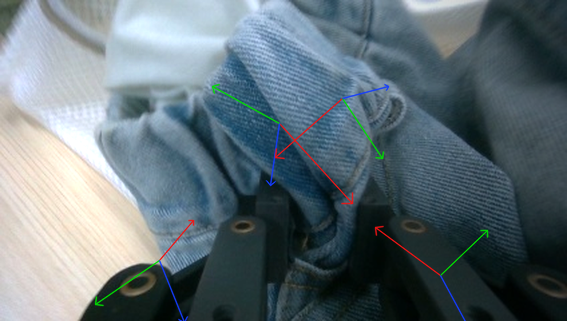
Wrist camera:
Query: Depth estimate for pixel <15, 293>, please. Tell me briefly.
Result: Close to 12.1 centimeters.
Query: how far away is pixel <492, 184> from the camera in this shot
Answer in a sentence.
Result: The camera is 8.0 centimeters from pixel <492, 184>.
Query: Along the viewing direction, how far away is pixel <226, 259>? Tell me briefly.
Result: Somewhere near 6.2 centimeters.
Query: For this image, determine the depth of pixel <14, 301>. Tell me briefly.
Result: About 12.0 centimeters from the camera.
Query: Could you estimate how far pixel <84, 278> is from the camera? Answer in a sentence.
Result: It's roughly 12.5 centimeters from the lens.
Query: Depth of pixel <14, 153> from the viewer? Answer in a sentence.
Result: I'd estimate 15.1 centimeters.
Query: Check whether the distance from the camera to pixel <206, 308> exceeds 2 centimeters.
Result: Yes
